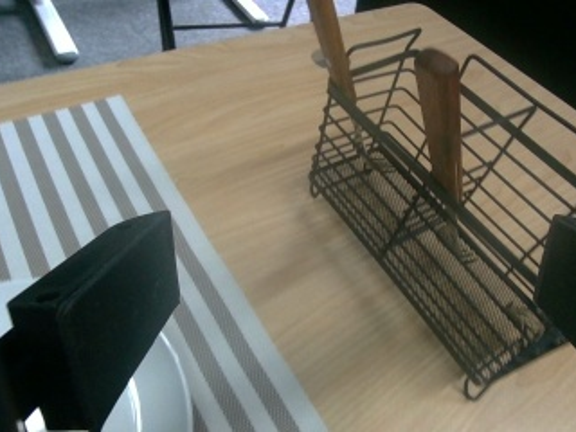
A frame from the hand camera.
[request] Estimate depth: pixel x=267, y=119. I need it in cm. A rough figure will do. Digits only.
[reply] 40
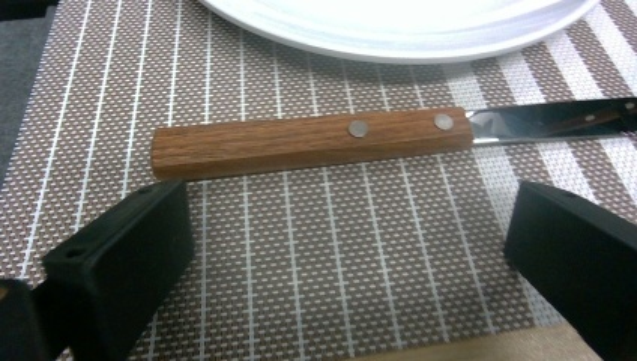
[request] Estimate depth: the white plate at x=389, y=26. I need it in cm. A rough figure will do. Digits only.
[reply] 13
